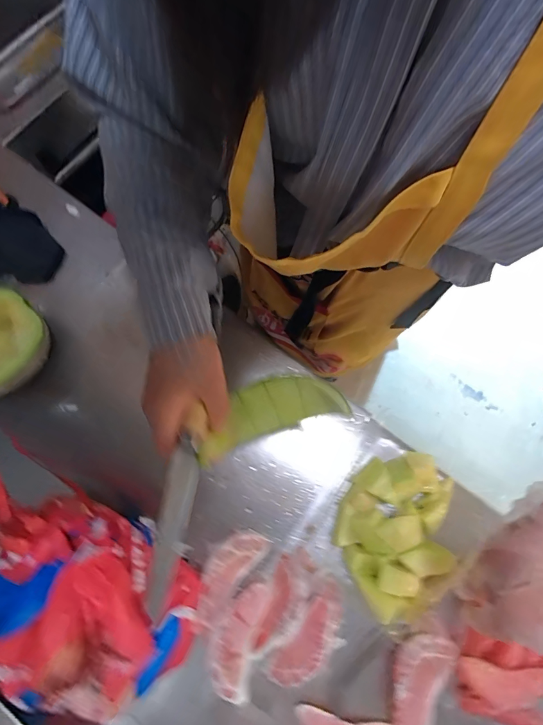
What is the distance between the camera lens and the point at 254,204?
0.280 metres

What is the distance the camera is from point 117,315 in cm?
50.5

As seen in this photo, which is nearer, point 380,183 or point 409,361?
point 380,183

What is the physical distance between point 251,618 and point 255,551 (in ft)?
0.212

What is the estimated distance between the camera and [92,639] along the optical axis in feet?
1.012

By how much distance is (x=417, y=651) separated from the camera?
0.387m

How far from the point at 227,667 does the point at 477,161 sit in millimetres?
487

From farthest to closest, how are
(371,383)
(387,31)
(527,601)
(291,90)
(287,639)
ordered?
(371,383), (287,639), (527,601), (291,90), (387,31)

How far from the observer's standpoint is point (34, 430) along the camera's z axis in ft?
1.429

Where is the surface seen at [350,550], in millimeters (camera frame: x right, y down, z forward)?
(90, 214, 423)

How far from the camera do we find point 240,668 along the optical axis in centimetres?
38.8

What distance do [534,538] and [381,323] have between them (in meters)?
0.338

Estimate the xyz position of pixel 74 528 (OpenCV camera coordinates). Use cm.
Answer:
(-16.7, 14.1, 31.4)

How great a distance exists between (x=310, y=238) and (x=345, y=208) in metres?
0.049

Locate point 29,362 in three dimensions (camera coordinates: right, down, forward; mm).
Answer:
(-280, 0, 429)

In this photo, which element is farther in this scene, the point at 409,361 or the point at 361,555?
the point at 409,361

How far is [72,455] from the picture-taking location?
0.456 meters

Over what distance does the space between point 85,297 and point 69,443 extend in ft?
0.647

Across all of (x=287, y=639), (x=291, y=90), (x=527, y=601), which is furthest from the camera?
(x=287, y=639)

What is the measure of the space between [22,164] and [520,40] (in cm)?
69.7

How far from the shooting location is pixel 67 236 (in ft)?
1.768

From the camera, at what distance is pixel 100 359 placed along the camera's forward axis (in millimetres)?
489

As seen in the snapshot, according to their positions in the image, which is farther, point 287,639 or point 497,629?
point 287,639
